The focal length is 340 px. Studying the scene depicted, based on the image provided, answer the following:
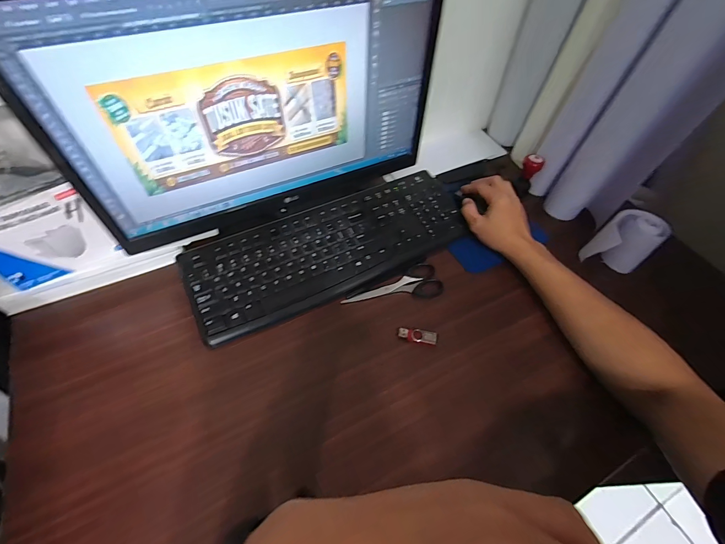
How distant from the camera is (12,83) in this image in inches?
10.63

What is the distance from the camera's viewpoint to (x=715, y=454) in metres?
0.31

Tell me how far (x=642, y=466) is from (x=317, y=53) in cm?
70.7

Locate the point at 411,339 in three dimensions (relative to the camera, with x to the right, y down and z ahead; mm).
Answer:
(66, 92, 459)

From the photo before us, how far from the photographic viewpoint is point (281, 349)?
45.4cm

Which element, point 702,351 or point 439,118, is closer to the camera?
point 439,118

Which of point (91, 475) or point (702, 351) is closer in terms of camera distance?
point (91, 475)

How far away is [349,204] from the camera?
56.1cm

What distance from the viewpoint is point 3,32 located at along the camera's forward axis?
0.812 feet

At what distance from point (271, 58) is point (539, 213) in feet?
1.76

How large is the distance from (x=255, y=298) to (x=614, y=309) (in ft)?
1.57

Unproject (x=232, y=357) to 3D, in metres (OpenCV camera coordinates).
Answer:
(-0.169, 0.111, 0.438)

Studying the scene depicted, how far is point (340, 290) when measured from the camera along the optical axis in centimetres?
49.5

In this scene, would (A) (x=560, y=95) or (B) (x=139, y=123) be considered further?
(A) (x=560, y=95)

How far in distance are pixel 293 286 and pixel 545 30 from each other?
587 mm

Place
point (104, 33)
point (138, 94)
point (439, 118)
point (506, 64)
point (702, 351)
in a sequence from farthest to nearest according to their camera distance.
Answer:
1. point (702, 351)
2. point (439, 118)
3. point (506, 64)
4. point (138, 94)
5. point (104, 33)

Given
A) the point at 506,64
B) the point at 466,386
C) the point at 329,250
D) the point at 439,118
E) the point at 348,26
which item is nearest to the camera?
the point at 348,26

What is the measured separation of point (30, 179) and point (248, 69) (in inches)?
9.42

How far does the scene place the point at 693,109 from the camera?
1.359 ft

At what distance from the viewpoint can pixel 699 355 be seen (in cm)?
115.3

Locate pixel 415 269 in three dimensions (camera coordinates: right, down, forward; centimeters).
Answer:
(8.4, -0.4, 53.1)

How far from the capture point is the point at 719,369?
112.6 centimetres

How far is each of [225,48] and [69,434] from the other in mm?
442
